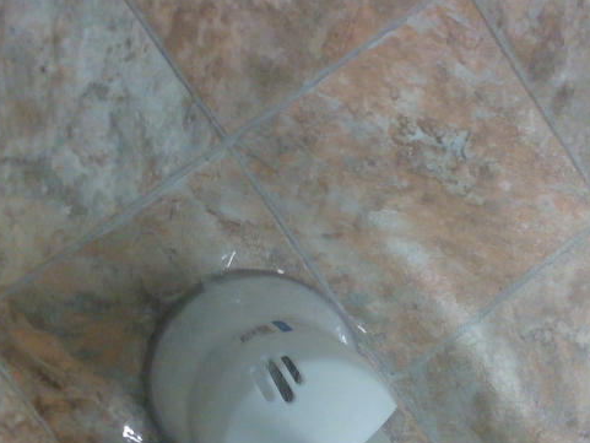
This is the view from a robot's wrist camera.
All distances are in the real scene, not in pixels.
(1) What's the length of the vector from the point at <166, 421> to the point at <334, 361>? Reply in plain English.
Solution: Measured in 3D, the distance from the point at <166, 421> to the point at <334, 361> is 171 mm.
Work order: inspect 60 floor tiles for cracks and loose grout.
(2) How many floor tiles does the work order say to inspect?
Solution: The work order says to inspect 60 floor tiles.
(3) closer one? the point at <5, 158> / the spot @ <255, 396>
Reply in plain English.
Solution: For the point at <5, 158> versus the spot @ <255, 396>, closer to the camera is the spot @ <255, 396>.
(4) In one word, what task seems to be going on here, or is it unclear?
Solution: Unclear
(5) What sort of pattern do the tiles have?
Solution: They have a mottled, stone-like pattern in orange-brown and grey.
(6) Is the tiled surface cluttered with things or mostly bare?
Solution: Mostly bare
